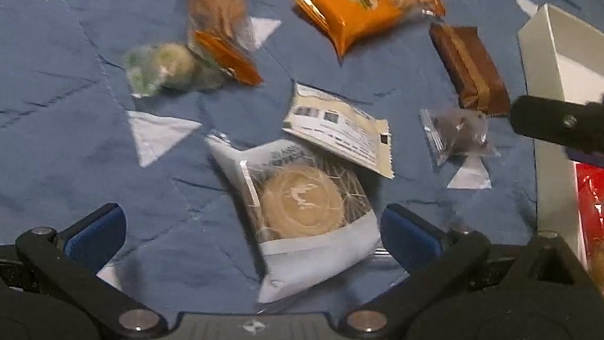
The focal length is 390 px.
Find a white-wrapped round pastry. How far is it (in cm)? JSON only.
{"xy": [300, 213], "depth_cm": 19.7}
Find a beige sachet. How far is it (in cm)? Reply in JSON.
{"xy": [339, 130], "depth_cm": 21.6}
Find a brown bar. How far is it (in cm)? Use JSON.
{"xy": [468, 68], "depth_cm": 28.0}
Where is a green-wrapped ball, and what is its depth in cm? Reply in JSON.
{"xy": [164, 68], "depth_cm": 22.4}
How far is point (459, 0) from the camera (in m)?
0.326
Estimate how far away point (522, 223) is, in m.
0.240
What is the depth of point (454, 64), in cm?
28.2
